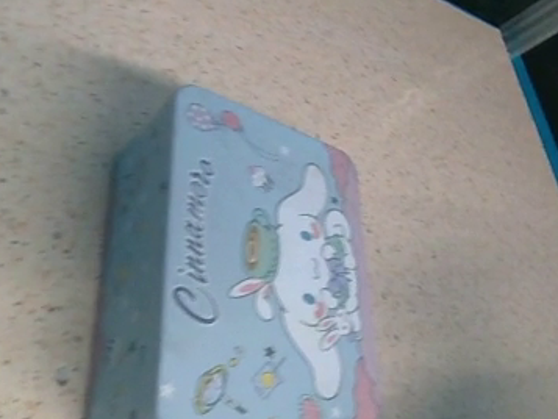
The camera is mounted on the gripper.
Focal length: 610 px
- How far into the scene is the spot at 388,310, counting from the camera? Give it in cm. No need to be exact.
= 46
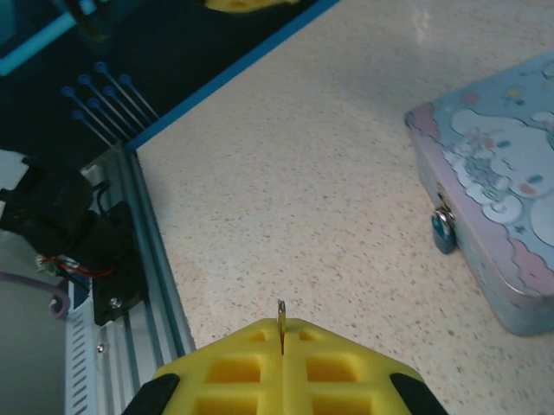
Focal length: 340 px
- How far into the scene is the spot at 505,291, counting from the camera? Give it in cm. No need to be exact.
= 18
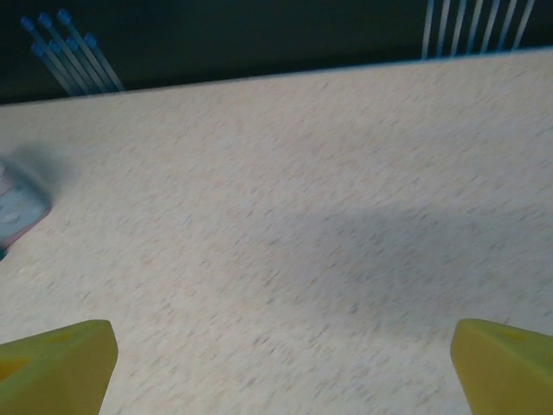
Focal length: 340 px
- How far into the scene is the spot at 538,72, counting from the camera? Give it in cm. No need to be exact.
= 39
